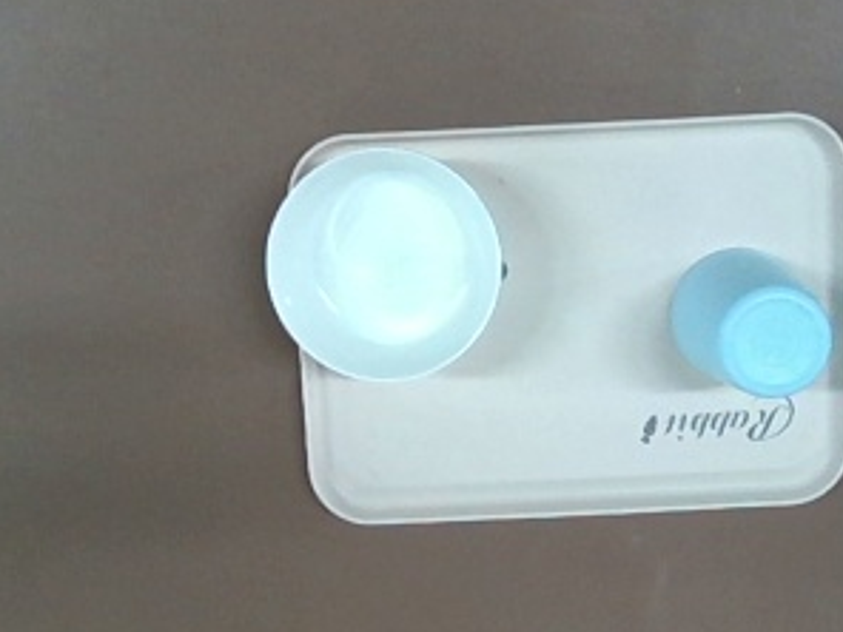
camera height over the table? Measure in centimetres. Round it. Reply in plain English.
The camera is at 61 cm.
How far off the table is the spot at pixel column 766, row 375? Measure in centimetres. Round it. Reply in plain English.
Its height is 9 cm.
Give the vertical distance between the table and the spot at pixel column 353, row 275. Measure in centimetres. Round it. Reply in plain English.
Its height is 2 cm.
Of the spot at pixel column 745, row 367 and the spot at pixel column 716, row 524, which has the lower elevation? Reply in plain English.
It's the spot at pixel column 716, row 524.
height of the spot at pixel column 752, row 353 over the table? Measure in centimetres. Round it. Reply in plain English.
It's 9 cm up.
